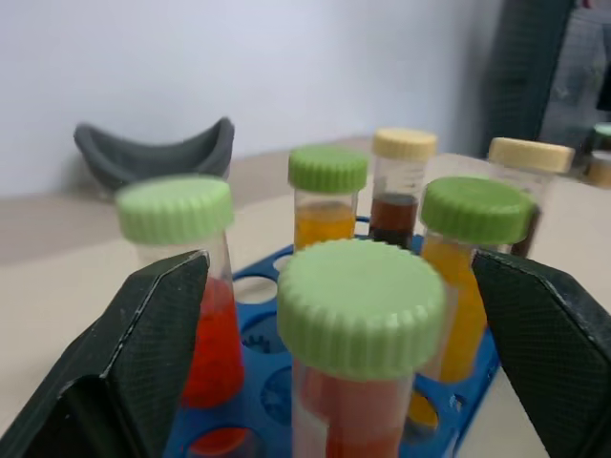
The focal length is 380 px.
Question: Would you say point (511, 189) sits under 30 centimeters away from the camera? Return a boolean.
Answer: True

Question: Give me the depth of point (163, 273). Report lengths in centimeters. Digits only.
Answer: 7.6

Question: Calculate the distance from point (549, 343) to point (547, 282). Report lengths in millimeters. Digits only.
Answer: 11

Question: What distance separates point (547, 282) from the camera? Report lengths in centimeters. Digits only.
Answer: 7.1

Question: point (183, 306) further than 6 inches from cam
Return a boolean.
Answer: False

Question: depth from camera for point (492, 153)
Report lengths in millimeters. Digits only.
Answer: 194

